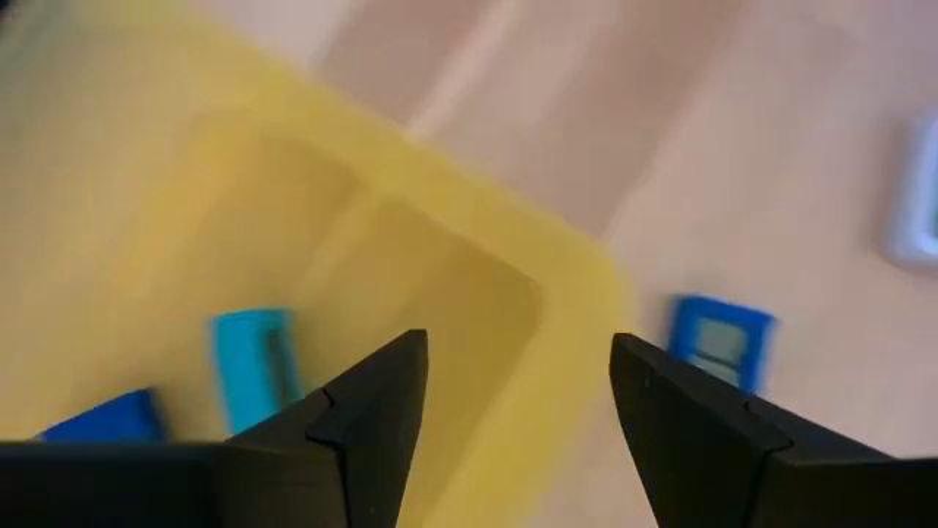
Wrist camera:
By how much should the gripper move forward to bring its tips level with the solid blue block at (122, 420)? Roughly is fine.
4 centimeters

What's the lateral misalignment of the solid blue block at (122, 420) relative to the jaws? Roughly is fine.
14 centimeters left

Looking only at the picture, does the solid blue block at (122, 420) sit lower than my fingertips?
yes

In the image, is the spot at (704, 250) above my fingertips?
yes

